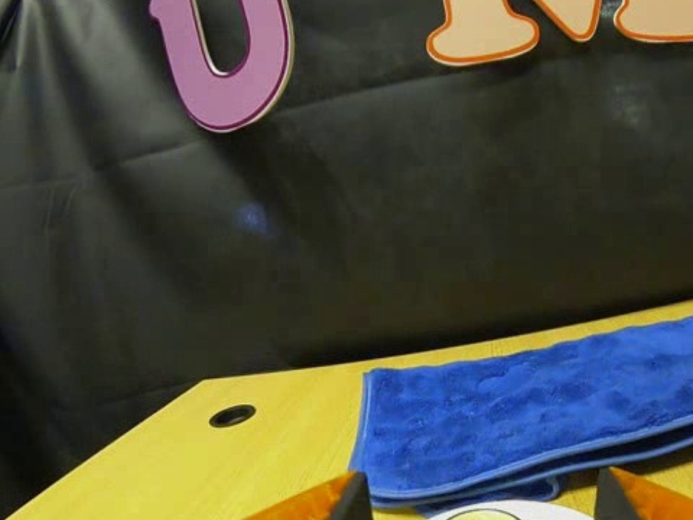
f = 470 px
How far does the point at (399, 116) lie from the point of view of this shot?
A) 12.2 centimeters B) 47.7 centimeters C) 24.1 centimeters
B
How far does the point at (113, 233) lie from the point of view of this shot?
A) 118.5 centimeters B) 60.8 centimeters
B
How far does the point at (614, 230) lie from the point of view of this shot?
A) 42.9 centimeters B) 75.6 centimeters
A
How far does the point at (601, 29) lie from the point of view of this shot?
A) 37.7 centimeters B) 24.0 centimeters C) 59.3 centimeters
A
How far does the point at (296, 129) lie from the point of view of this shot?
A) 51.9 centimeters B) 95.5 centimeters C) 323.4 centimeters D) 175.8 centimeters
A
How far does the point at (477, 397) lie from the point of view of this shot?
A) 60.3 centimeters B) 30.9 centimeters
B
